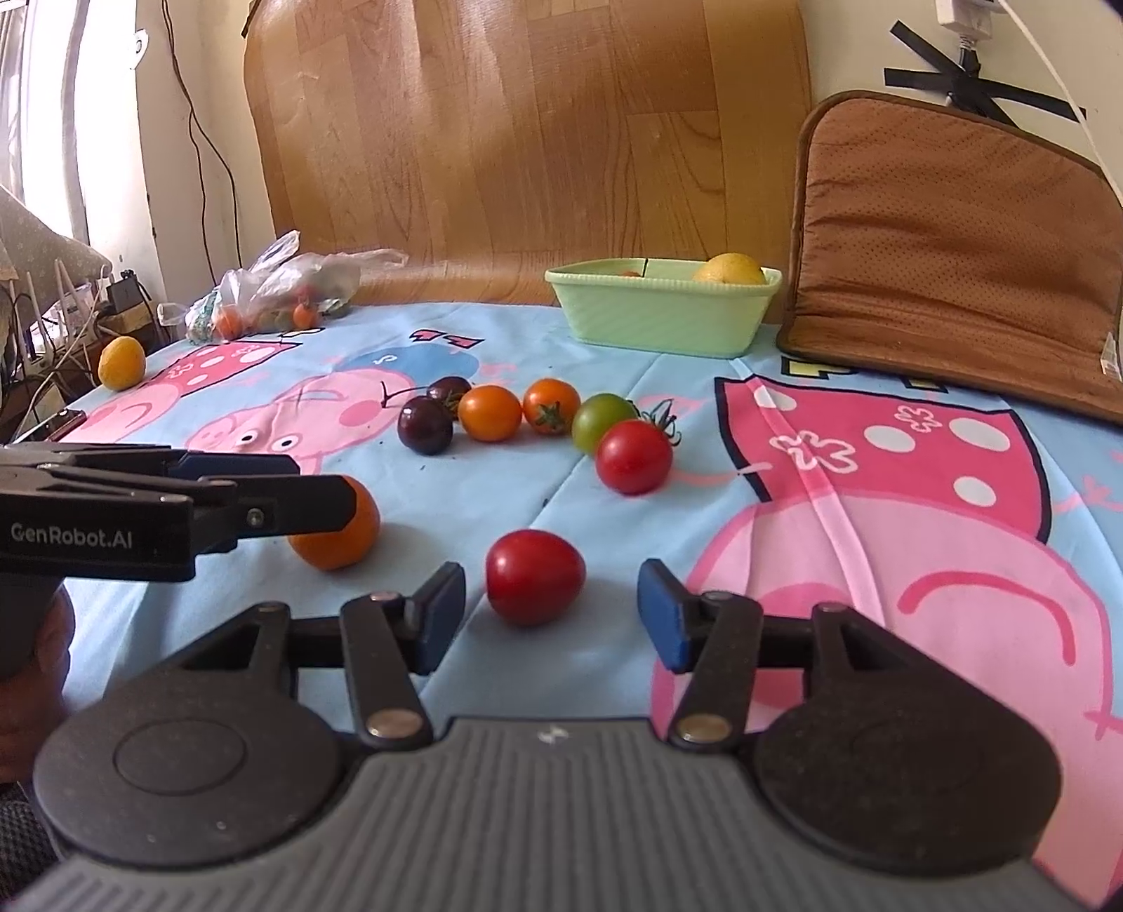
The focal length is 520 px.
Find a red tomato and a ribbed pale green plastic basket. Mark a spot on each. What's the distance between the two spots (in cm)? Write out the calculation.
Red tomato: at (535, 574), depth ≈ 13.7 cm
Ribbed pale green plastic basket: at (660, 311), depth ≈ 34.0 cm
Gap across the image ≈ 15.0 cm
Depth gap = 34.0 - 13.7 = 20.3 cm
Total distance = √(gap across the image² + depth gap²) = √(15.0² + 20.3²) = 25.2 cm
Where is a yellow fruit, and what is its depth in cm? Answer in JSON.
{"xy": [727, 267], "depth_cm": 39.0}
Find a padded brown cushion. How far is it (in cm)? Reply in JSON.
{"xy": [957, 248], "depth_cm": 33.6}
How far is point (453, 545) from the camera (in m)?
0.193
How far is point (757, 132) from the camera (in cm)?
38.6
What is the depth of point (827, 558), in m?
0.162
